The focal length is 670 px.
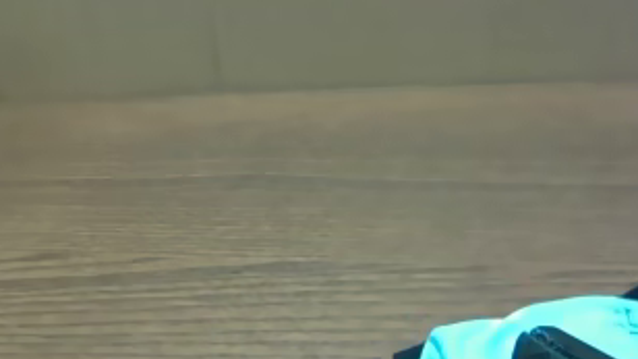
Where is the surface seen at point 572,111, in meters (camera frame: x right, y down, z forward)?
(0.198, -0.056, 0.578)

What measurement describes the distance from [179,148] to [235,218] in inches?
4.69

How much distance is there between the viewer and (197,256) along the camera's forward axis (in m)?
0.426

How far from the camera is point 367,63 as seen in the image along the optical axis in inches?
24.73

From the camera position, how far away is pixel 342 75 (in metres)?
0.635

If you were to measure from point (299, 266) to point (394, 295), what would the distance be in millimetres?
59

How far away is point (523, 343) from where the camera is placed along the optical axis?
102 mm

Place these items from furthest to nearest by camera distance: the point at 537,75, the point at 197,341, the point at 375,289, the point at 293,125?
the point at 537,75 → the point at 293,125 → the point at 375,289 → the point at 197,341

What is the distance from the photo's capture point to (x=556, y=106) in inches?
22.95

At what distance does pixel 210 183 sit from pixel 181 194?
0.93 inches

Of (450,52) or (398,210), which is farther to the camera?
(450,52)

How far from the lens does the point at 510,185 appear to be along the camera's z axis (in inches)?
19.06

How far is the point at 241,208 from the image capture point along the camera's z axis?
0.471m

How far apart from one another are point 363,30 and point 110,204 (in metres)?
0.278

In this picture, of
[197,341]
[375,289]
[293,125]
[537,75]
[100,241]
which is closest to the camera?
[197,341]

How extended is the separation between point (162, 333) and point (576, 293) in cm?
22.1

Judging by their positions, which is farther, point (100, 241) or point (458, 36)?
point (458, 36)

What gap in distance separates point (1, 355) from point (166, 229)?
13.7 centimetres

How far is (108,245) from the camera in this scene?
0.439m

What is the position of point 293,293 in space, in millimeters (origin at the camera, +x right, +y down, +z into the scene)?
(-17, 65, 396)

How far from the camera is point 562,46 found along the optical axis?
614 millimetres

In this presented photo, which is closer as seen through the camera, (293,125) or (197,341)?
(197,341)

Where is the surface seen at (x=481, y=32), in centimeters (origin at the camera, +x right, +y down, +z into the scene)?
(13.8, -12.9, 60.9)
